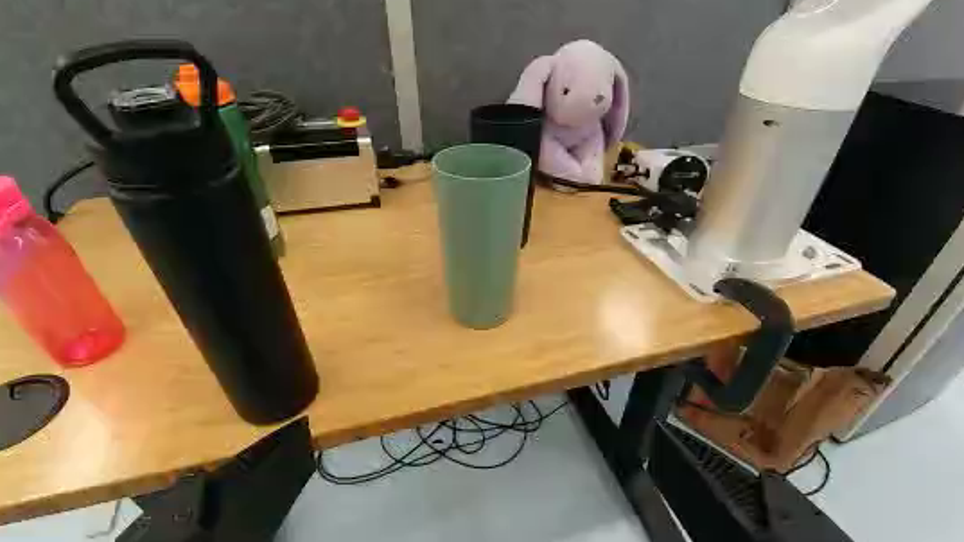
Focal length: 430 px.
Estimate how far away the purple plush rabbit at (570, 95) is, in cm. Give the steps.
Real size ≈ 18.9 cm
Endpoints: (552, 56), (603, 166)
Size in pixels = √((603 - 552)² + (166 - 56)²) = 121 px
Depth = focal length × real size / size in pixels = 430 × 18.9 / 121 = 67.2 cm
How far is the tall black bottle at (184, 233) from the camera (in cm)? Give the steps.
Real size ≈ 6.7 cm
Endpoints: (144, 255), (252, 198)
Size in pixels = √((252 - 144)² + (255 - 198)²) = 122 px
Depth = focal length × real size / size in pixels = 430 × 6.7 / 122 = 23.6 cm
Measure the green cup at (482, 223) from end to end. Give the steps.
Real size ≈ 17.8 cm
Endpoints: (482, 144), (482, 327)
Size in pixels = 327 - 144 = 183 px
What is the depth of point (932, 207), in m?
0.842
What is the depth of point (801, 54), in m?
0.396
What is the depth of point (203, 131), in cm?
21.5
